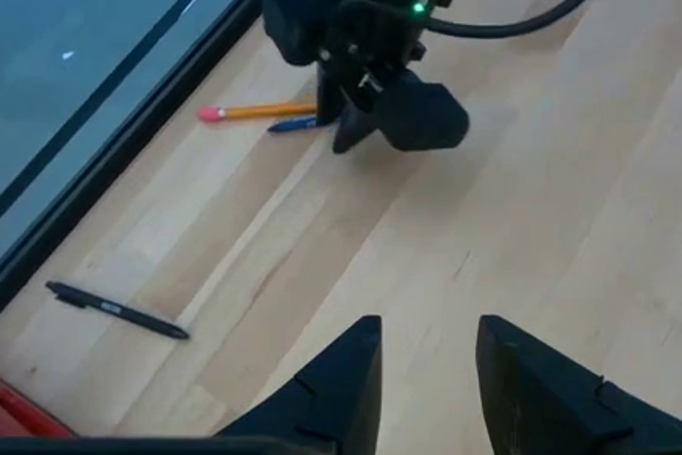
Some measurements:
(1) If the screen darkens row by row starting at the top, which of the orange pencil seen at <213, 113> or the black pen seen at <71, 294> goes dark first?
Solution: the orange pencil
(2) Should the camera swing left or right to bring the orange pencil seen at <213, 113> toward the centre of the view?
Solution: left
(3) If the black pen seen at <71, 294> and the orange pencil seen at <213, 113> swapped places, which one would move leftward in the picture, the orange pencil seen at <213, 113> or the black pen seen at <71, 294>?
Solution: the orange pencil
